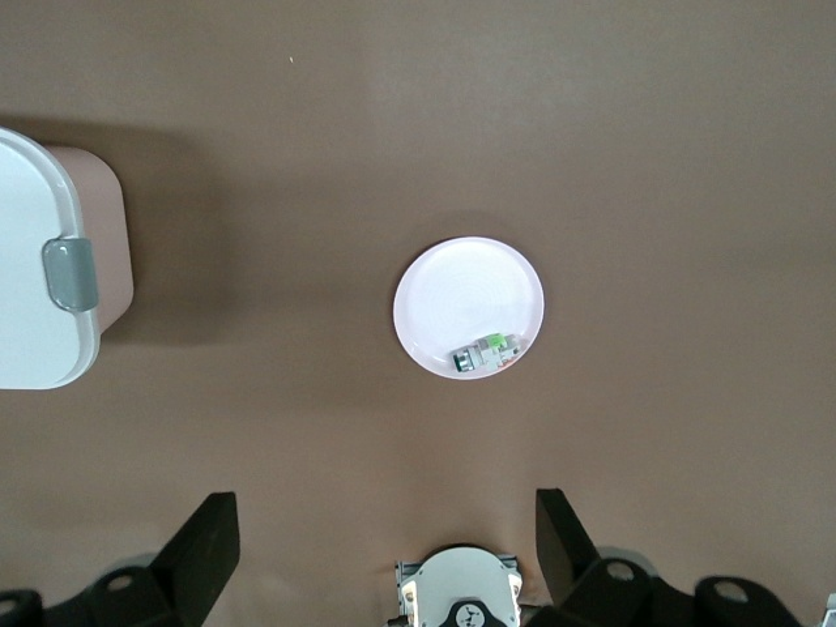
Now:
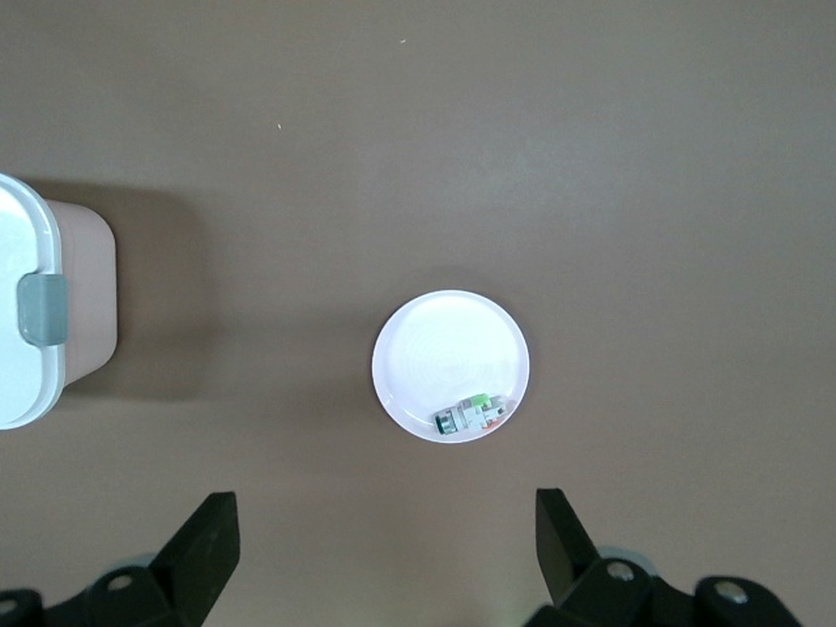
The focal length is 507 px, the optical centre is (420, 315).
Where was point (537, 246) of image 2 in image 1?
[557, 190]
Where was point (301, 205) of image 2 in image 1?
[317, 147]
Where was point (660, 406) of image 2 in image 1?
[660, 342]
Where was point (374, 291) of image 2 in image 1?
[393, 237]
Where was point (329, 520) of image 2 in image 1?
[352, 448]
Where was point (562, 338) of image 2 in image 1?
[575, 281]
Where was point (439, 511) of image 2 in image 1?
[453, 437]
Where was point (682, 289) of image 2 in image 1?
[693, 233]
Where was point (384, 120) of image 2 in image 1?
[405, 54]
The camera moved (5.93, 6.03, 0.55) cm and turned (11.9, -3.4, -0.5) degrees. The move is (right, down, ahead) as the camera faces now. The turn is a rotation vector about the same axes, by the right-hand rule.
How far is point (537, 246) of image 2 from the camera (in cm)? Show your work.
Same point in image 1: (557, 190)
Lens distortion: small
Without the rotation = (557, 190) rotated by (-11.9, 3.4, 0.5) degrees = (586, 298)
Disparity in y = 298 - 246 = 52 px
Pixels from centre = 298 - 315 = -17 px
Depth = (focal length · move down - pixels from centre · move ahead) / disparity = (507 · 6.03 - (-17) · 0.55) / 52 = (3057.21 - (-9.35)) / 52 = 3066.56 / 52 = 59.0 cm
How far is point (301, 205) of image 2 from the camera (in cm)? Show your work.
Same point in image 1: (317, 147)
Lens distortion: small
Without the rotation = (317, 147) rotated by (-11.9, 3.4, 0.5) degrees = (353, 258)
Disparity in y = 258 - 205 = 53 px
Pixels from centre = 258 - 315 = -57 px
Depth = (focal length · move down - pixels from centre · move ahead) / disparity = (507 · 6.03 - (-57) · 0.55) / 53 = (3057.21 - (-31.35)) / 53 = 3088.56 / 53 = 58.3 cm
